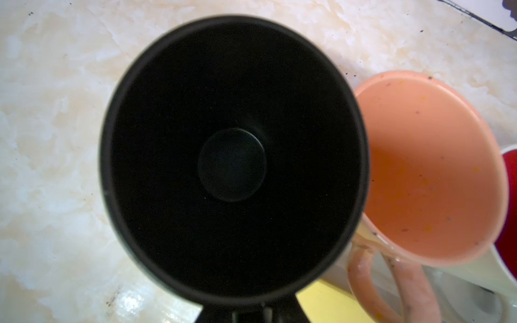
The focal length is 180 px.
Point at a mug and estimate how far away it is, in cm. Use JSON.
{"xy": [236, 166], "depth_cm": 15.1}
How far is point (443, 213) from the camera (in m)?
0.099
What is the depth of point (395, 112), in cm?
11.1
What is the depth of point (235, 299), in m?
0.053
